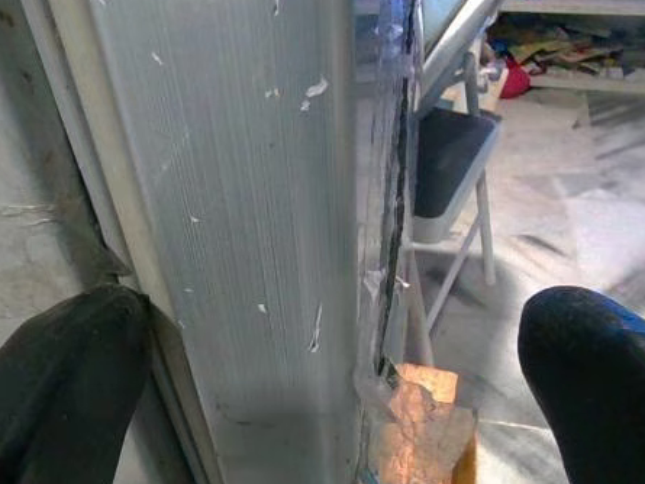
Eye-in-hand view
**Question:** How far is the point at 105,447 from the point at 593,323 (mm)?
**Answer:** around 70 mm

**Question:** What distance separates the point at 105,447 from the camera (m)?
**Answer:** around 0.080 m

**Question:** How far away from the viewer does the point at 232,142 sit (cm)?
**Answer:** around 7.4 cm

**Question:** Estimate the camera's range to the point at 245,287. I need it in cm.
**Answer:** around 8.6 cm

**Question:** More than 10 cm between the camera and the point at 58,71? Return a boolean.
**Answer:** false

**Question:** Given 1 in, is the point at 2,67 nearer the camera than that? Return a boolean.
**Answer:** false

